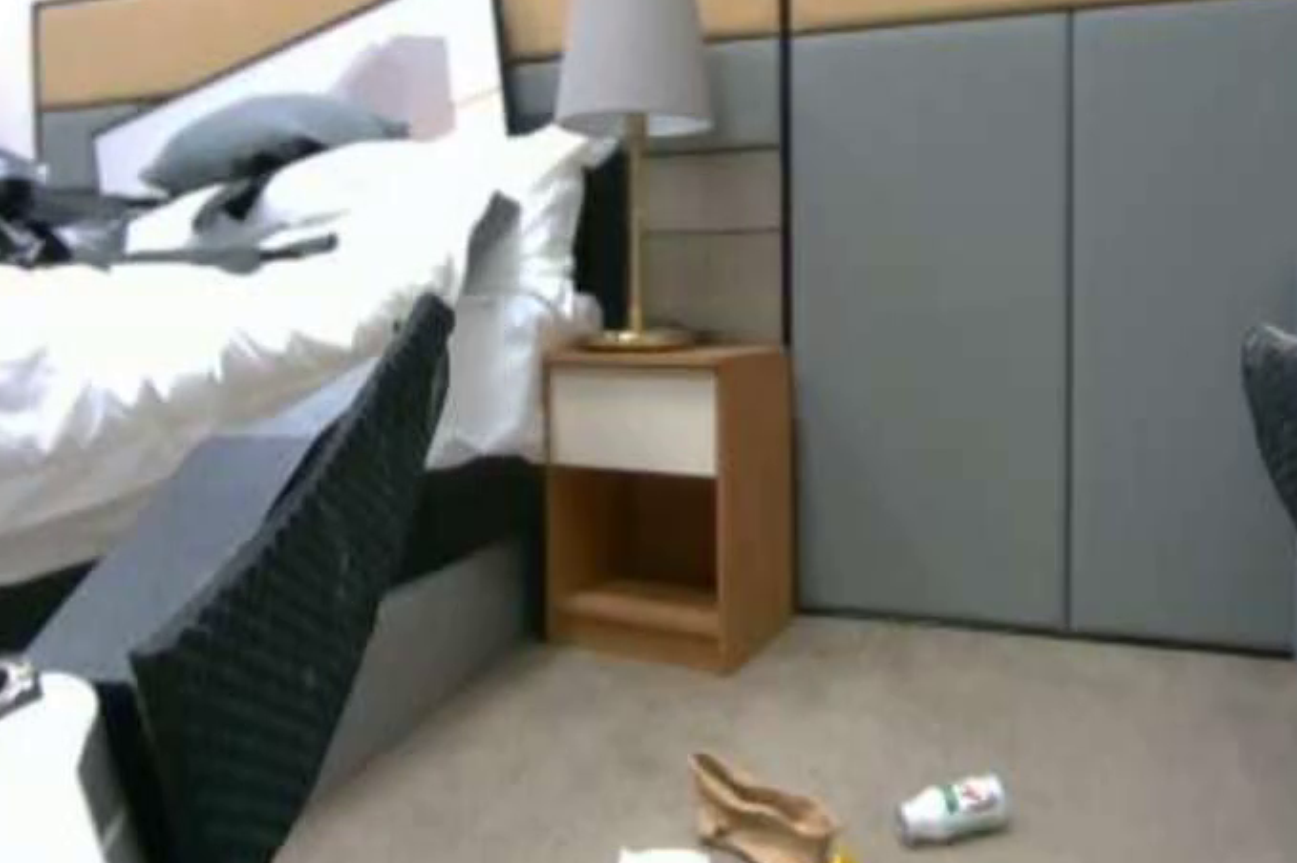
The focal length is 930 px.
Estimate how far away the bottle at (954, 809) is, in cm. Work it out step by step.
True size: about 13.3 cm
Endpoints: (898, 824), (1006, 797)
Size in pixels = sqrt((1006 - 898)^2 + (824 - 797)^2) = 111 px
Distance from the camera = focal length * true size / size in pixels = 930 * 13.3 / 111 = 111.4 cm
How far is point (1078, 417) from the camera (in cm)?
168.6
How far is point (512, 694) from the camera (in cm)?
149.6
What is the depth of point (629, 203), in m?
1.801
